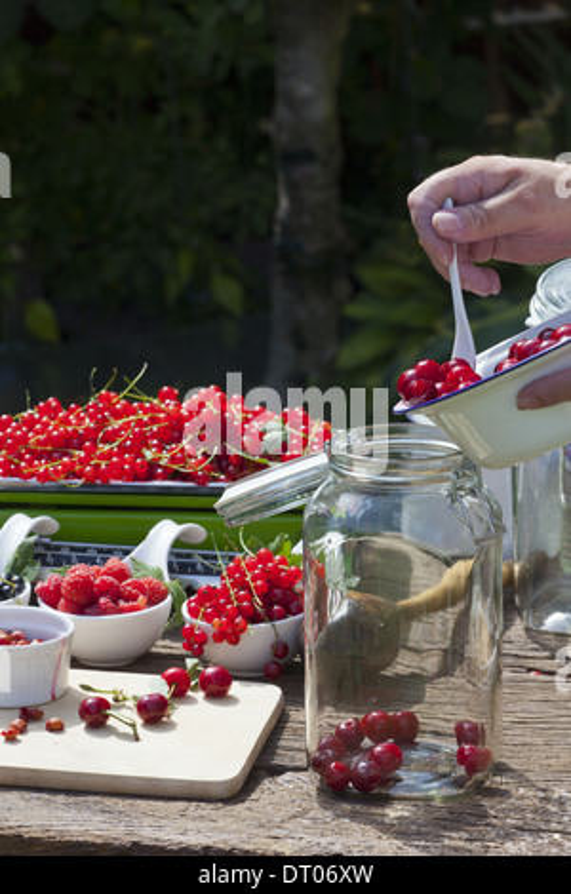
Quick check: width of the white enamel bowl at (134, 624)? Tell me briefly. Just about 0.10 m.
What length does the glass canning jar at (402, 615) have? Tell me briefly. It's about 0.26 m long.
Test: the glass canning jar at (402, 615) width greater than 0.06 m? yes
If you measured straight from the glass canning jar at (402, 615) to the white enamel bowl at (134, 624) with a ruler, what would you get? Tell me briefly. About 0.24 m, straight-line.
